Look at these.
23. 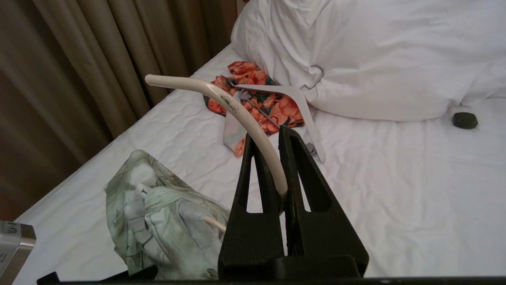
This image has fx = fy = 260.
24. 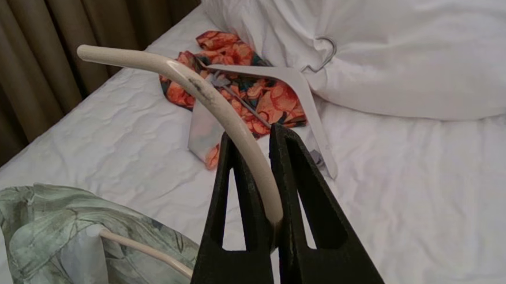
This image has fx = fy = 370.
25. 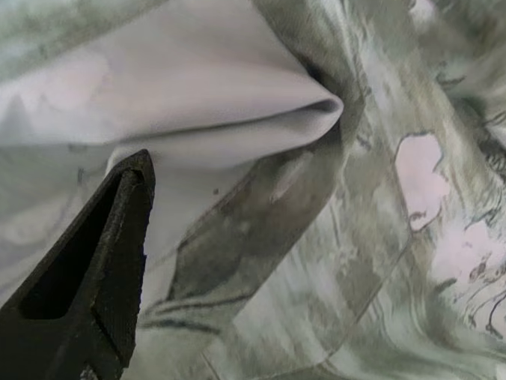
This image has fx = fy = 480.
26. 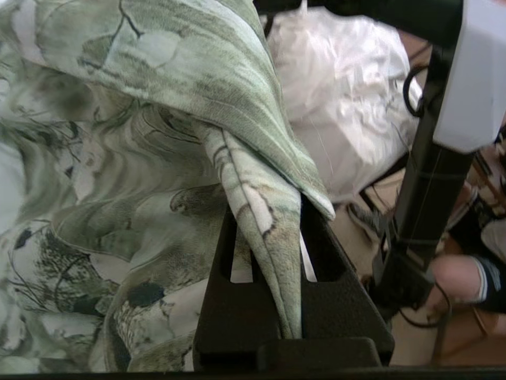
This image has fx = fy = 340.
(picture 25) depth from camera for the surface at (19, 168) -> Approximately 155 millimetres.
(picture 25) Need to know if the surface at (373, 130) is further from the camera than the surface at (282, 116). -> Yes
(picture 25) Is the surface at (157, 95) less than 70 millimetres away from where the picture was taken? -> No
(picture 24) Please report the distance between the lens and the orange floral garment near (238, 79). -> The camera is 895 millimetres from the orange floral garment near (238, 79).
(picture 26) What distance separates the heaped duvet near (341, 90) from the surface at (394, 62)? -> Around 413 millimetres.
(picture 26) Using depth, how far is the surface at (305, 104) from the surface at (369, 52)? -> Looks like 346 millimetres.
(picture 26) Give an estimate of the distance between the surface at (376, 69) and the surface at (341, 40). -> 200 millimetres
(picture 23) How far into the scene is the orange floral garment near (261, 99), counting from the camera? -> It's about 873 millimetres away.
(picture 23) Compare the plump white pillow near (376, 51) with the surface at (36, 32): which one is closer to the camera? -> The plump white pillow near (376, 51) is closest.
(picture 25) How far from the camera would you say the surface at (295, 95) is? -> That's 137 millimetres.
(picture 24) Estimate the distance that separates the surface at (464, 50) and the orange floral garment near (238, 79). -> Straight line: 468 millimetres.
